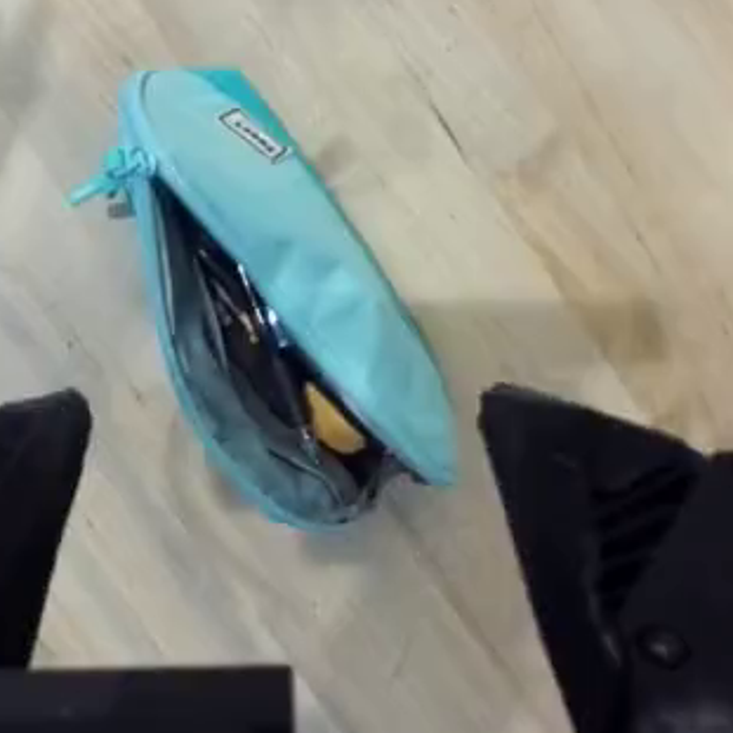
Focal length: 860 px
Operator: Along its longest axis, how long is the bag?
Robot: That's around 23.0 cm.
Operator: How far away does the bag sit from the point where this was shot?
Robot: Looks like 36.8 cm.
